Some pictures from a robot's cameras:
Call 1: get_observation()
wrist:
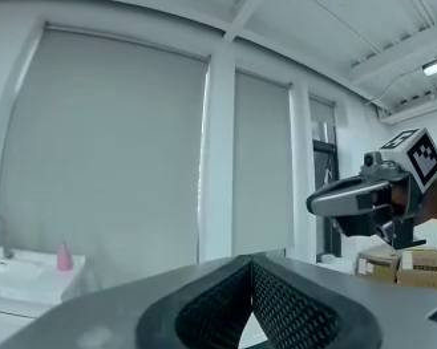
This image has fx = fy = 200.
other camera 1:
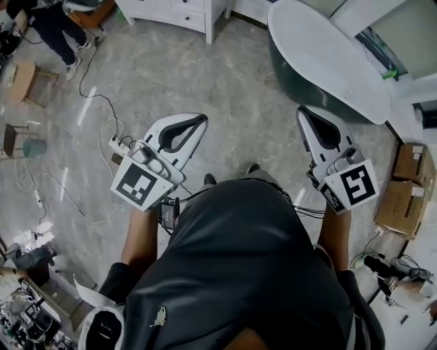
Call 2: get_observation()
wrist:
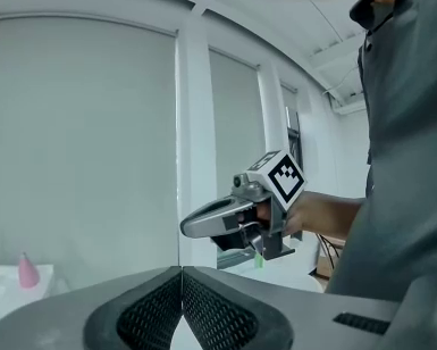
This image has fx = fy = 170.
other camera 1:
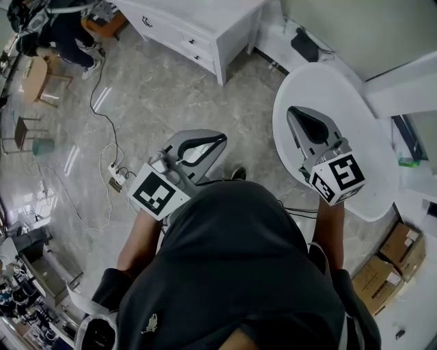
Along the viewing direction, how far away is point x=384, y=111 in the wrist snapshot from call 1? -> It's 2.64 meters away.
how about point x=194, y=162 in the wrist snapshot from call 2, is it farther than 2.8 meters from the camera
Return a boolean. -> false
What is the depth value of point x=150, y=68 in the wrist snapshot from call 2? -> Estimated at 1.13 meters.
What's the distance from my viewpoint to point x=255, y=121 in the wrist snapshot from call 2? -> 1.75 meters from the camera.
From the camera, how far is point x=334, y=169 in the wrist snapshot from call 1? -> 2.42 meters.
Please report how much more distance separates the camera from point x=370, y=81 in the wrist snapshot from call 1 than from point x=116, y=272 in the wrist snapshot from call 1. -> Something like 0.80 meters.
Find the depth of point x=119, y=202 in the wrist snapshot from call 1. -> Somewhere near 1.43 meters.
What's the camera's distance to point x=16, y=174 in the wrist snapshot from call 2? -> About 0.55 meters from the camera.
